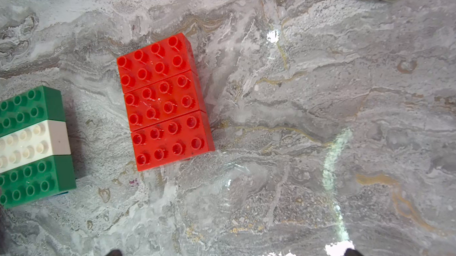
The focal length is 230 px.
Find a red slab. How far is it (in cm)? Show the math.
Location: (176, 140)
Edge pixels: (134, 152), (209, 129)
Size in the image = sqrt((209 - 134)^2 + (152 - 129)^2) = 78 px
True size: about 6.6 cm
Depth = focal length * true size / size in the image = 230 * 6.6 / 78 = 19.5 cm
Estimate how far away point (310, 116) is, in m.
0.200
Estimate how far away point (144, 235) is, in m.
0.224
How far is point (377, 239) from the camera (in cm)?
18.4
